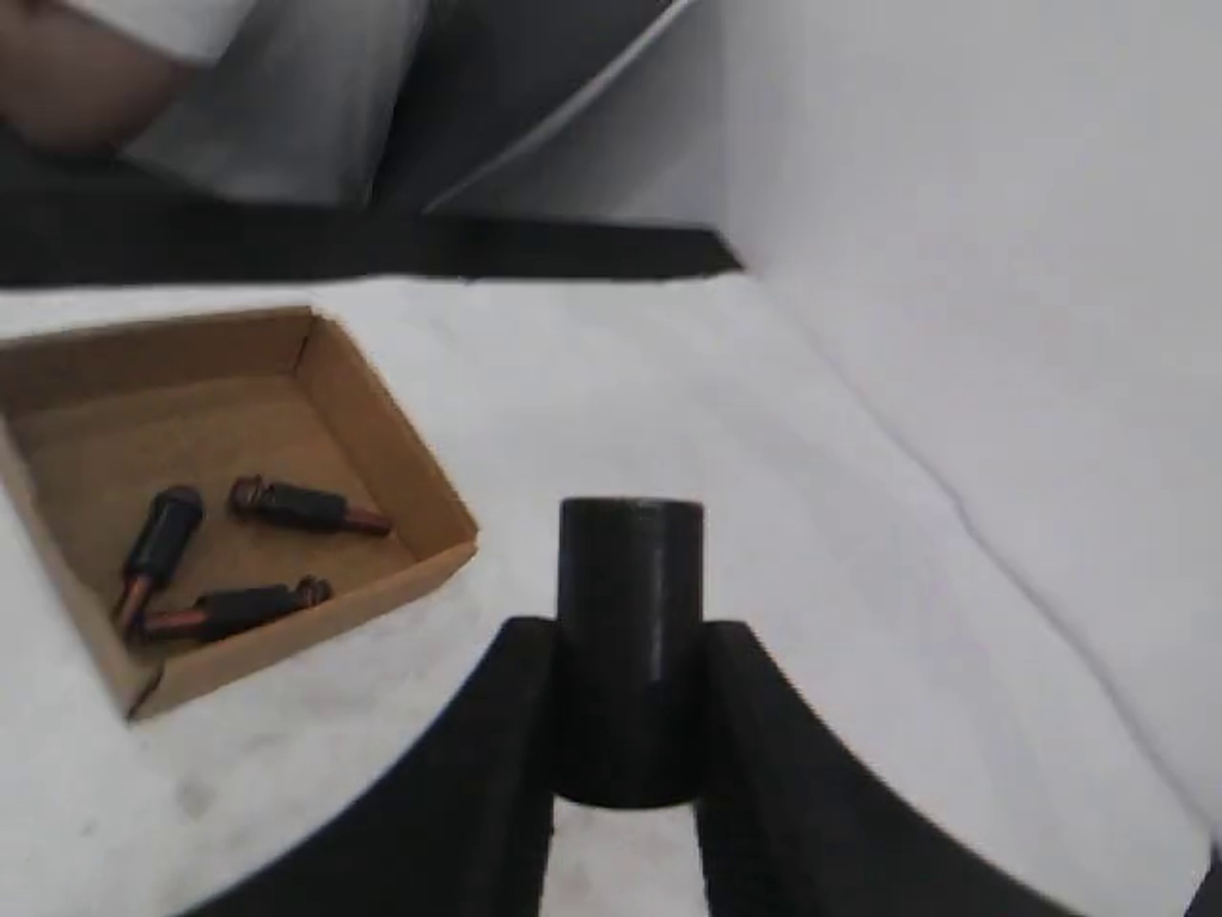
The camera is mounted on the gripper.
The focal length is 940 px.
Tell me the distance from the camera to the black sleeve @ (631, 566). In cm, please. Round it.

10 cm.

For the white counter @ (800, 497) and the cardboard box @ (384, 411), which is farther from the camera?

The white counter.

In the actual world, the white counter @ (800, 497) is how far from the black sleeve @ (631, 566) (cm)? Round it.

61 cm.

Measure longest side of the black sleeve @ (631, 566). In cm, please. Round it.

3 cm.

